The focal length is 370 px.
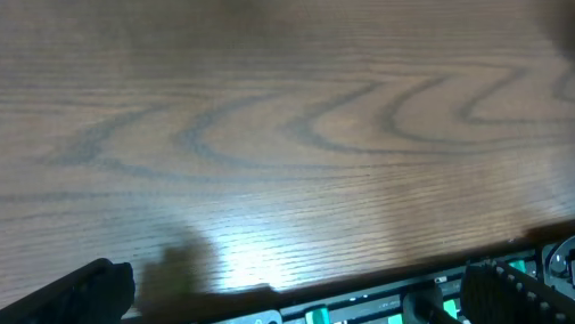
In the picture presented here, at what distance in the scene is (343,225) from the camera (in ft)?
1.266

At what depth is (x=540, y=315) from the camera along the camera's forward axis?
0.225ft

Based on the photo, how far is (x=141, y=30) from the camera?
34.3 centimetres

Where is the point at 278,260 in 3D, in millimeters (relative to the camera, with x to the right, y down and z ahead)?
(-9, 98, 374)

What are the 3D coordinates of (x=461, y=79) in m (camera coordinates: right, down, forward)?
(0.198, -0.094, 0.409)

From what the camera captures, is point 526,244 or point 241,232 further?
point 526,244

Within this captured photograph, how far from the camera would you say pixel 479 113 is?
1.360 feet

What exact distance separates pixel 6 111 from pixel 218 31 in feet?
0.644

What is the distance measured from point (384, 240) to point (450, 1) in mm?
276

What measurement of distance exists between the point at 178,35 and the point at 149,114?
0.079m

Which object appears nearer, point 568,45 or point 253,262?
point 253,262

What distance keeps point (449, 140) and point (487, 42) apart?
0.126 meters

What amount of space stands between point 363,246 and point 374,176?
7.5cm

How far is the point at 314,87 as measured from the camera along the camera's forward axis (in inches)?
14.80

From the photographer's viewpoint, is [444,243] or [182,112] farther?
[444,243]

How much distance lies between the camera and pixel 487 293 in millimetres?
83

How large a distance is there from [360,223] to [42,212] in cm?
29.8

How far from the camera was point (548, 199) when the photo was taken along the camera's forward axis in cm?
43.6

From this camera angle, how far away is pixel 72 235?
33.6 cm

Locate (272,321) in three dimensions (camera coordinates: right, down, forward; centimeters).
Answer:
(-1.3, 14.6, 34.4)

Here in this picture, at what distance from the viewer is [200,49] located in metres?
0.353
